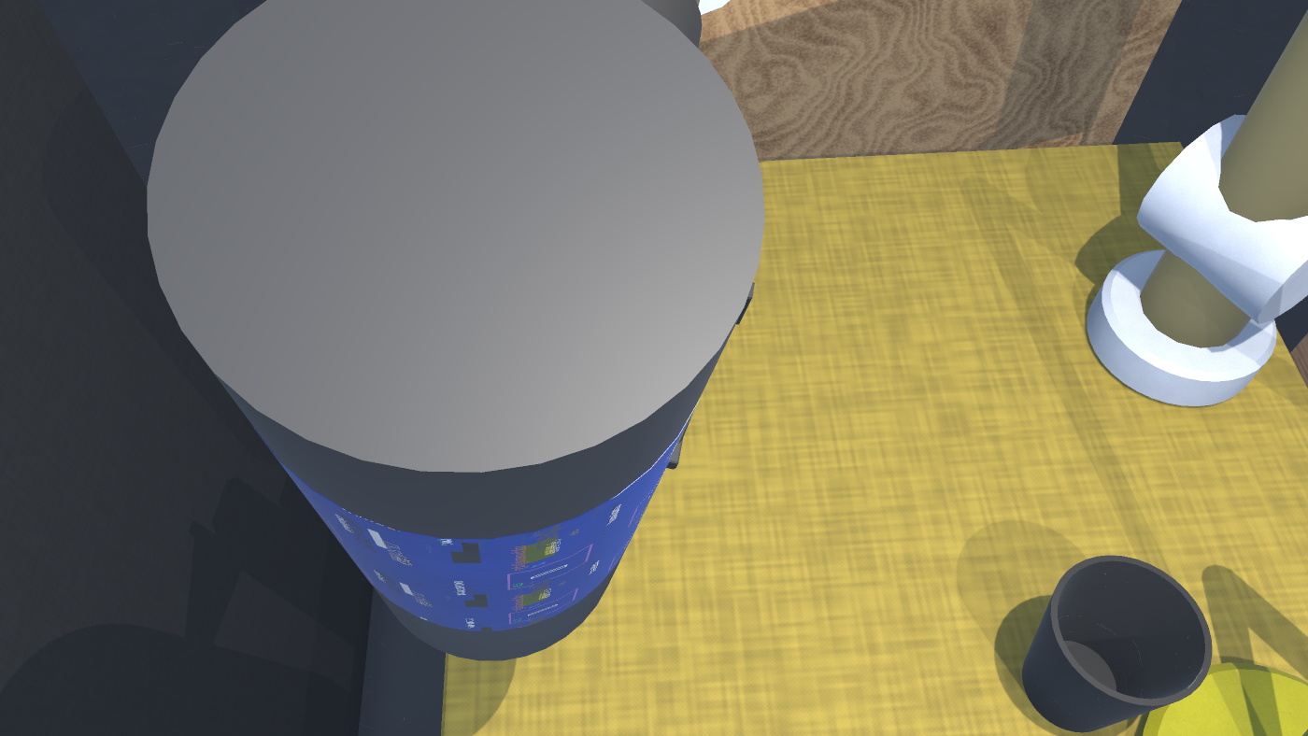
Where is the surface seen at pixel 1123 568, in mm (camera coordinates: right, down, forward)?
(222, 95, 478)

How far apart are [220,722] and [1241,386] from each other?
793 mm

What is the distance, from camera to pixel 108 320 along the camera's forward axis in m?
0.68

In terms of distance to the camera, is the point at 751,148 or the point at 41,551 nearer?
the point at 751,148

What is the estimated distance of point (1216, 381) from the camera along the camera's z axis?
0.59 m

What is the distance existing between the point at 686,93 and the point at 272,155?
6.2 cm

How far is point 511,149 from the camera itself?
15.0cm

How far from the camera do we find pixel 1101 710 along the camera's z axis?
46.0 centimetres

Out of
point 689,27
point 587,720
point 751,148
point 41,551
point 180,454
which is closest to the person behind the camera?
point 751,148

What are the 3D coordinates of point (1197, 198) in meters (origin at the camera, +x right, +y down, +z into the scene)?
(0.290, -0.090, 0.538)

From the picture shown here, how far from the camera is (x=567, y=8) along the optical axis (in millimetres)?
161

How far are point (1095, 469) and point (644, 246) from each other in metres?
0.53

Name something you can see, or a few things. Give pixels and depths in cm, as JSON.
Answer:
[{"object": "bottle", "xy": [462, 281], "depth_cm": 14.1}]

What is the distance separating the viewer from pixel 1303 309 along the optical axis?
1591 mm

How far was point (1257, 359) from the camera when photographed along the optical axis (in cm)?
59.7

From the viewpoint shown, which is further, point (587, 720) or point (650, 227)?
point (587, 720)

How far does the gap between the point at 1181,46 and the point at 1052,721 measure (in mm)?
1856

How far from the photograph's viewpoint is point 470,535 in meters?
0.17
